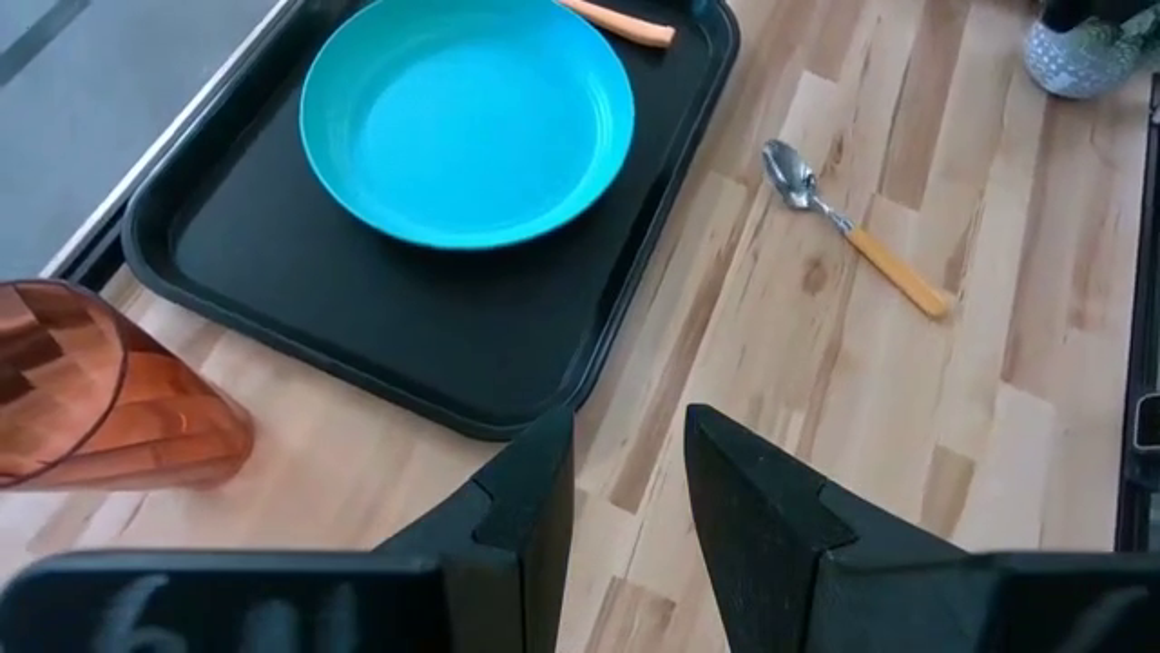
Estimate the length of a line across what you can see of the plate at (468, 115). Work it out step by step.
Physical size ≈ 25.2 cm
Edge pixels: (299, 125), (633, 125)
Apparent size = 633 − 299 = 334 px
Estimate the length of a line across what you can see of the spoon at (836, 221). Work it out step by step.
Physical size ≈ 19.4 cm
Edge pixels: (763, 151), (937, 318)
Apparent size = √((937 − 763)² + (318 − 151)²) = 241 px
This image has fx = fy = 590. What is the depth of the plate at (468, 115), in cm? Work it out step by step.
Distance = focal length × physical size / apparent size = 590 × 25.2 / 334 = 44.5 cm
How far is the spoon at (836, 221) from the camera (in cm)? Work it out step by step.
Distance = focal length × physical size / apparent size = 590 × 19.4 / 241 = 47.5 cm
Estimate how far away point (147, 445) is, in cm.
26.9
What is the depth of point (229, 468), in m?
0.368
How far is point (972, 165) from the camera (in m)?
0.518
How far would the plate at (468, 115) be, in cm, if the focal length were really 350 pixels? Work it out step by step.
Distance = focal length × physical size / apparent size = 350 × 25.2 / 334 = 26.4 cm
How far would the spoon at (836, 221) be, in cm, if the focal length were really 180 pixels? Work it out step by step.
Distance = focal length × physical size / apparent size = 180 × 19.4 / 241 = 14.5 cm
